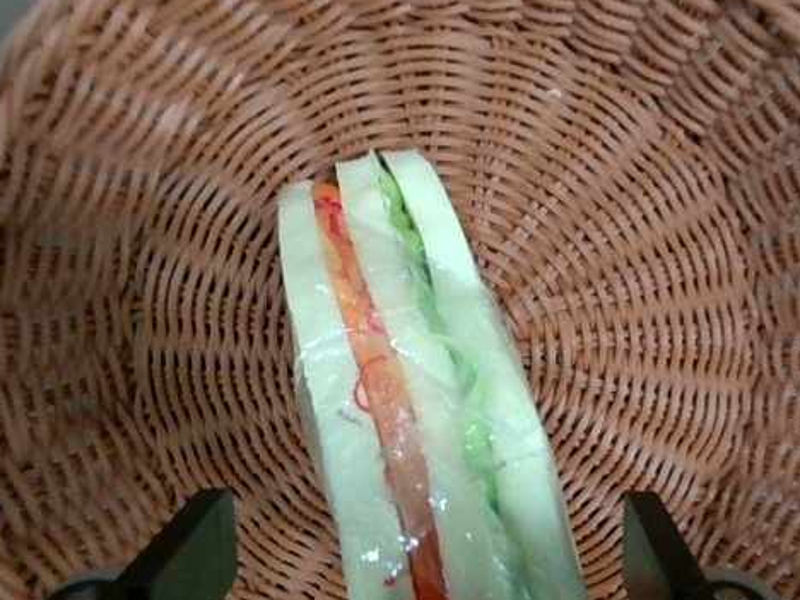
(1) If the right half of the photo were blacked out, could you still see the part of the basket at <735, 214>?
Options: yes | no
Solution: no
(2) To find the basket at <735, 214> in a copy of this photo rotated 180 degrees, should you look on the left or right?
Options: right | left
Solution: left
